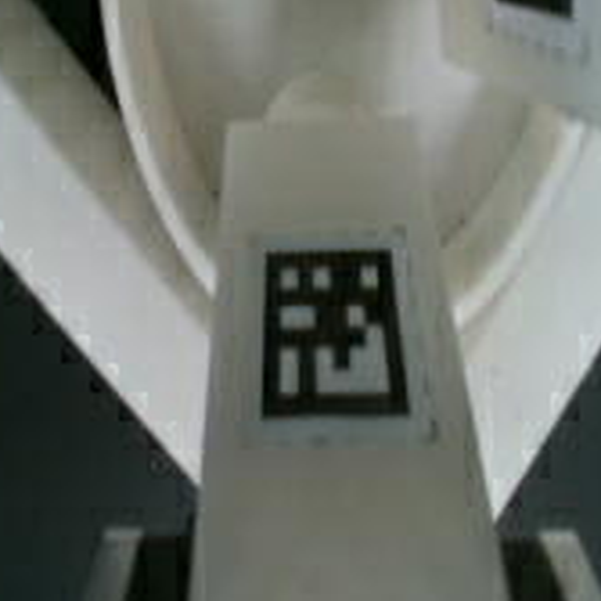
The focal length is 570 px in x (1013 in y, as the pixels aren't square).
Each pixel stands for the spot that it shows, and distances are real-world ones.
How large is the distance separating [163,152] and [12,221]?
34 mm

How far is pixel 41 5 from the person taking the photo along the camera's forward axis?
0.146 m

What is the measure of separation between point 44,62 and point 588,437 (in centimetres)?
15.1

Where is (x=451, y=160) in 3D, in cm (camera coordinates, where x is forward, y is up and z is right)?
(13.6, 1.9, 3.6)

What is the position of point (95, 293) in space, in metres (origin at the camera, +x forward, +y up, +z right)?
(0.128, 0.001, -0.046)

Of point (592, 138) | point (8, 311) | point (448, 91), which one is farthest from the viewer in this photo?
point (8, 311)

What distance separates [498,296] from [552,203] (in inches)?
0.61

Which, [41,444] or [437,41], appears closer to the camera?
[437,41]

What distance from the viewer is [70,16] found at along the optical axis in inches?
5.76

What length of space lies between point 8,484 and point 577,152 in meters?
0.167

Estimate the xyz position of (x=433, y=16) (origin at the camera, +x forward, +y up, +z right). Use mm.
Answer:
(132, 37, 31)

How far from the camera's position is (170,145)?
5.13 inches

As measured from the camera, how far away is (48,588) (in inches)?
7.29

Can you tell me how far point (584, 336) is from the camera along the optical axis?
12.2 cm

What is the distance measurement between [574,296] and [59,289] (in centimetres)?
11.2

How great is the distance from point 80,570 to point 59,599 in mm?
10

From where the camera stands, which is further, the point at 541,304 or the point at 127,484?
the point at 127,484

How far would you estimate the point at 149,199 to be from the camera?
0.133 m

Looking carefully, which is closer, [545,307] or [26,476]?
[545,307]

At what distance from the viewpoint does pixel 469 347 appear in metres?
0.127

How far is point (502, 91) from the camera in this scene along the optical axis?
0.132 m

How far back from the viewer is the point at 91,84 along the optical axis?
0.138 m

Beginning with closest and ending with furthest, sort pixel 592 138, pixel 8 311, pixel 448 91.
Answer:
pixel 592 138, pixel 448 91, pixel 8 311
